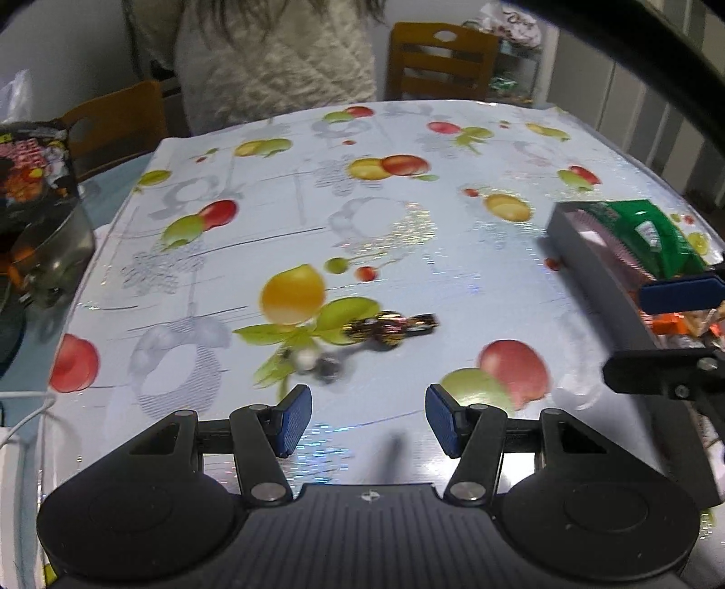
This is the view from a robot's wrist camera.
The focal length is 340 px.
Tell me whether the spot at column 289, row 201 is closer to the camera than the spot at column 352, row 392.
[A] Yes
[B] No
[B] No

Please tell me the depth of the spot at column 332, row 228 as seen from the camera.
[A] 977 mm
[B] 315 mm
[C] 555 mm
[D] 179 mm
[B] 315 mm

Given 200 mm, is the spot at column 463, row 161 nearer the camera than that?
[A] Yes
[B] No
[B] No

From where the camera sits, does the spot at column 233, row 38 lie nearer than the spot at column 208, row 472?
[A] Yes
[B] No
[B] No

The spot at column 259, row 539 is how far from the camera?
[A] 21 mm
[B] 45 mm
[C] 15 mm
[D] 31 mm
[B] 45 mm

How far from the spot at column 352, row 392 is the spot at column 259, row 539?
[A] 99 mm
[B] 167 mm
[B] 167 mm

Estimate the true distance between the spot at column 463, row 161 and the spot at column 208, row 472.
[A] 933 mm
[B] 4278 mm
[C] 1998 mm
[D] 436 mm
[D] 436 mm

